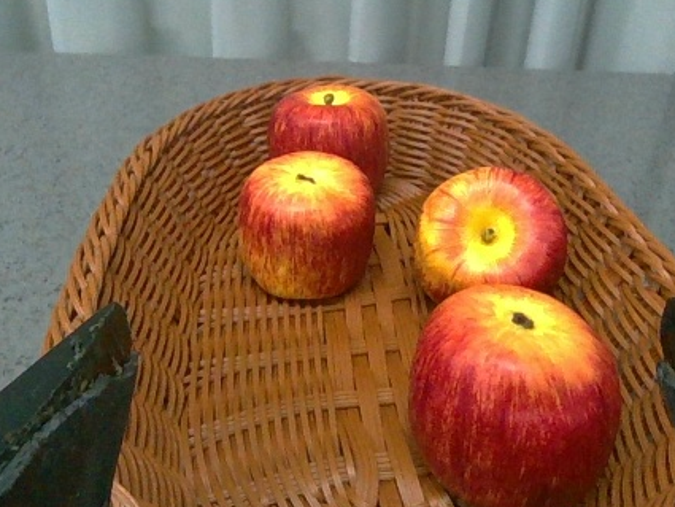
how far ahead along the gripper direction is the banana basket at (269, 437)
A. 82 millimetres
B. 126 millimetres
A

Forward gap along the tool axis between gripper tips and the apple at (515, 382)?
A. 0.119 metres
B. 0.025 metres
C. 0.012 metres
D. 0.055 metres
D

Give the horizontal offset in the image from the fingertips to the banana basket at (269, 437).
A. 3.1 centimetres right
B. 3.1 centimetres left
B

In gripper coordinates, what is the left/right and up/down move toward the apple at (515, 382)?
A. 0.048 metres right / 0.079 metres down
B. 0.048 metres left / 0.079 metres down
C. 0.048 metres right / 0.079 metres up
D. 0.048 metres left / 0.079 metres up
A

